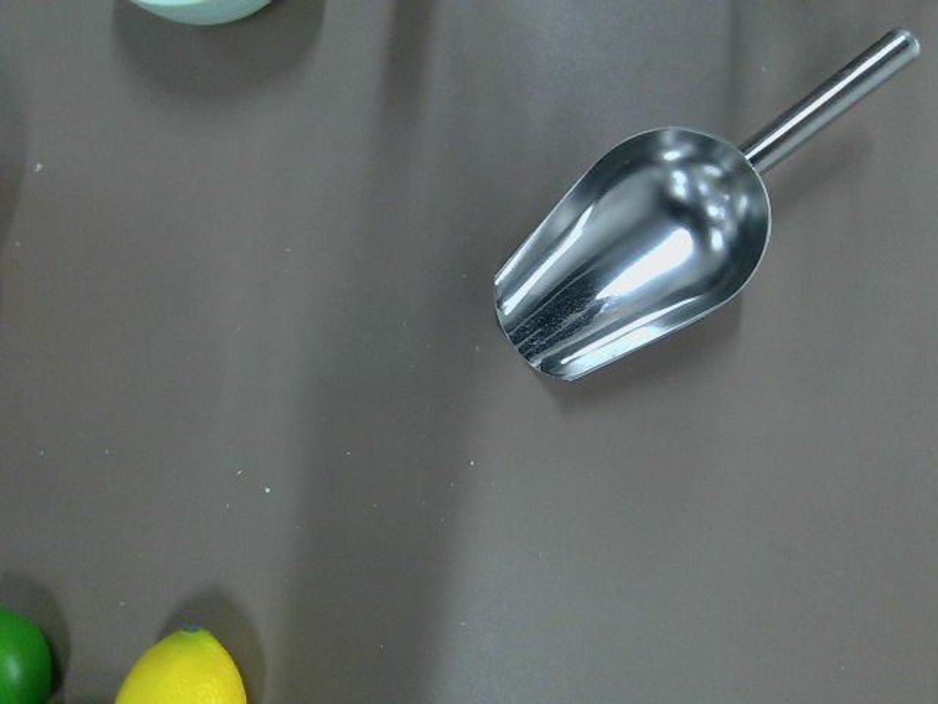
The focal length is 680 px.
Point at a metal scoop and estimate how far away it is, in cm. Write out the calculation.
Location: (655, 238)
Endpoints: (676, 128), (757, 266)
Apparent size = sqrt((757 - 676)**2 + (266 - 128)**2) = 160 px
Real size ~ 7.9 cm
Depth = focal length * real size / apparent size = 680 * 7.9 / 160 = 33.6 cm
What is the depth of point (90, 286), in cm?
40.7
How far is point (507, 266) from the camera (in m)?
0.375
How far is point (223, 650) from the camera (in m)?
0.376
